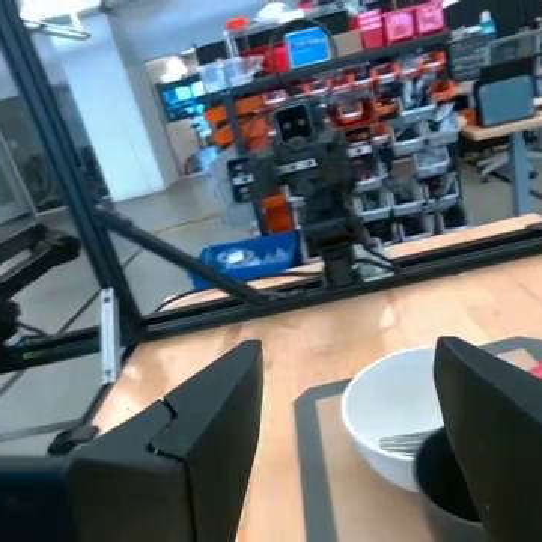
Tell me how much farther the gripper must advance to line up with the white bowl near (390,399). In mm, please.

300 mm

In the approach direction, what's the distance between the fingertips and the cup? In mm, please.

132 mm

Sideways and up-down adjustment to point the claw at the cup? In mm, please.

77 mm to the right; 166 mm down

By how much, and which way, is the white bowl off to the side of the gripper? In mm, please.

75 mm to the right

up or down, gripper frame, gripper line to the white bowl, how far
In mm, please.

222 mm down

